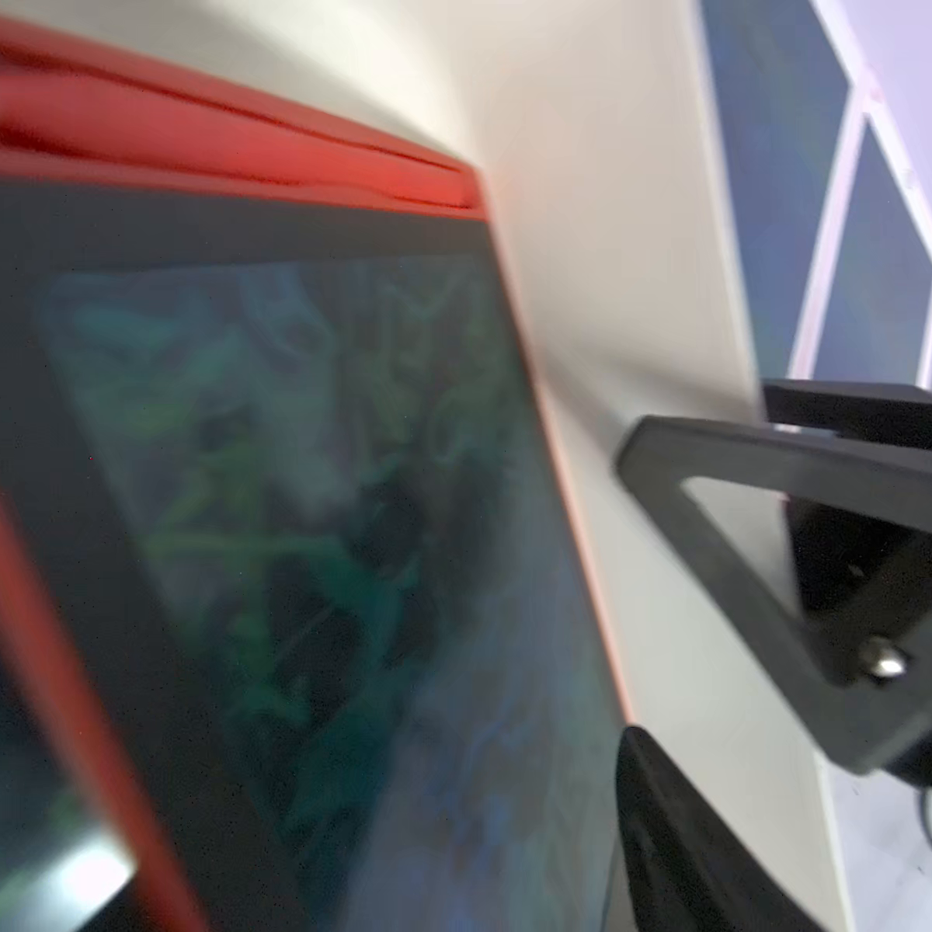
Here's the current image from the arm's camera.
**Question:** Where do I need to move, side to side and up and down, to be pointing at the red-framed tablet near 241,263? Answer in a sentence.
**Answer:** To face the red-framed tablet near 241,263 head-on, the hand should translate 3.1 centimeters left and 7.8 centimeters up.

**Question:** How much more must the gripper move forward for its fingers to be level with the red-framed tablet near 241,263? Answer in a sentence.
**Answer:** To be level with the red-framed tablet near 241,263, the gripper must still advance 1.5 centimeters.

